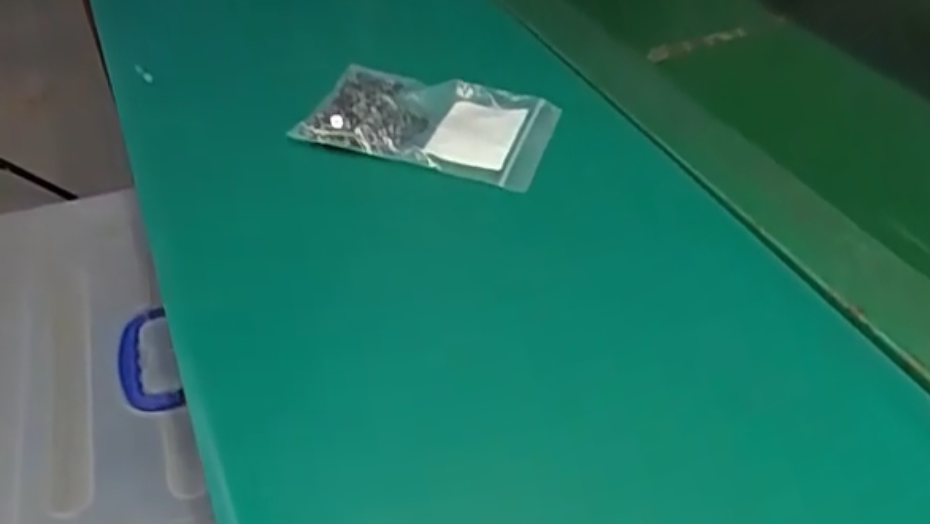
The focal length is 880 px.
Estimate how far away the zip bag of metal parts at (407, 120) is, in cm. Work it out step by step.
Opposite edges: (323, 98), (545, 150)
Actual size ≈ 14.5 cm
Size in the image = sqrt((545 - 323)^2 + (150 - 98)^2) = 228 px
Distance = focal length * actual size / size in the image = 880 * 14.5 / 228 = 56.0 cm
